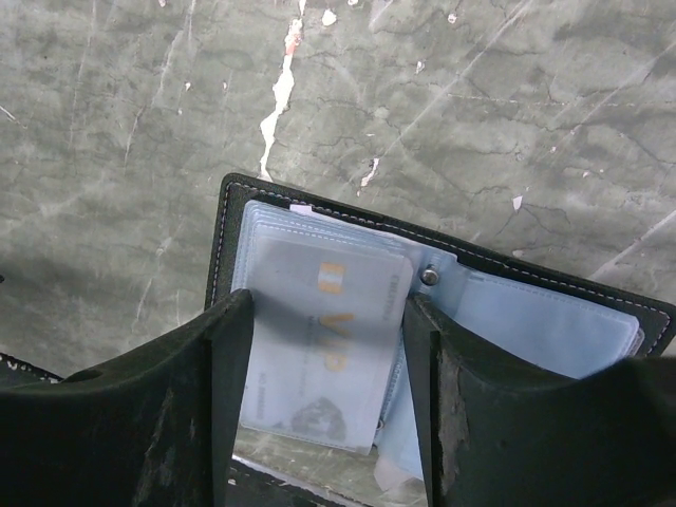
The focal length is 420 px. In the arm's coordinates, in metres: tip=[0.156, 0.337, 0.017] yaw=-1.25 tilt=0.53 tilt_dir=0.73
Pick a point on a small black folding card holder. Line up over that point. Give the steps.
Small black folding card holder: at (549, 322)
Going straight down, the gripper lands at: (337, 297)
Error right in the image ~ 0.071 m
Error up in the image ~ 0.001 m
Image right, in the arm's axes = (cos(yaw), sin(yaw)) = (cos(-1.25), sin(-1.25)) = (0.315, -0.949)
Image up, in the arm's axes = (-sin(yaw), cos(yaw)) = (0.949, 0.315)
Move = error right * image right + error up * image up = 0.071 * (0.315, -0.949) + 0.001 * (0.949, 0.315) = (0.023, -0.067) m
Target = tip + move = (0.156, 0.337) + (0.023, -0.067) = (0.179, 0.270) m
Length of the move = sqrt(0.023**2 + (-0.067)**2) = 0.071 m
Lined up to begin with (within 0.02 m)? 0.071 >= 0.02, so no
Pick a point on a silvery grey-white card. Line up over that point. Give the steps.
Silvery grey-white card: at (317, 354)
Going straight down, the gripper lands at: (337, 297)
Error right in the image ~ -0.007 m
Error up in the image ~ -0.023 m
Image right, in the arm's axes = (cos(yaw), sin(yaw)) = (cos(-1.25), sin(-1.25)) = (0.315, -0.949)
Image up, in the arm's axes = (-sin(yaw), cos(yaw)) = (0.949, 0.315)
Move = error right * image right + error up * image up = -0.007 * (0.315, -0.949) + (-0.023) * (0.949, 0.315) = (-0.024, -0.001) m
Target = tip + move = (0.156, 0.337) + (-0.024, -0.001) = (0.132, 0.336) m
Length of the move = sqrt((-0.024)**2 + (-0.001)**2) = 0.024 m
Lined up to begin with (within 0.02 m)? 0.024 >= 0.02, so no
